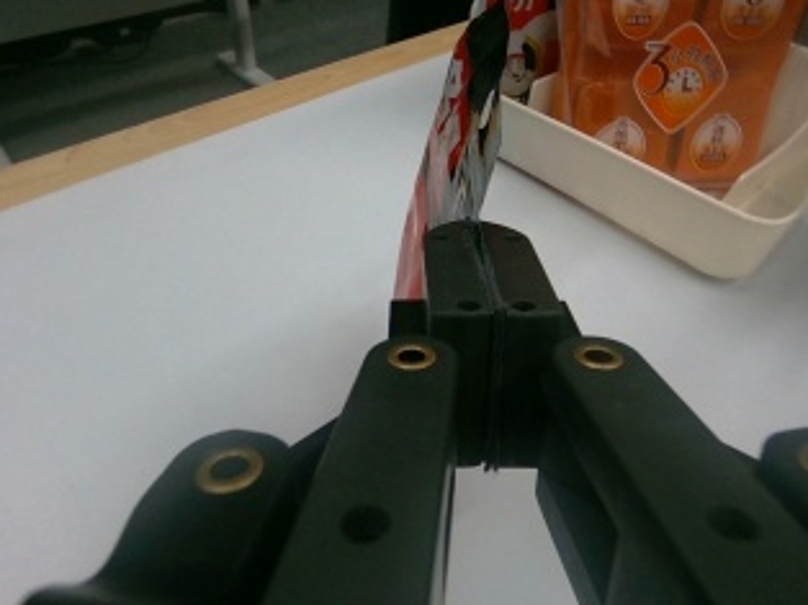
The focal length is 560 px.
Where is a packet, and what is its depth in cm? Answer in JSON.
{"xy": [672, 50], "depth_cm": 32.1}
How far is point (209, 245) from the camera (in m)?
0.310
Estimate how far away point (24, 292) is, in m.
0.275
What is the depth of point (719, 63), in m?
0.328
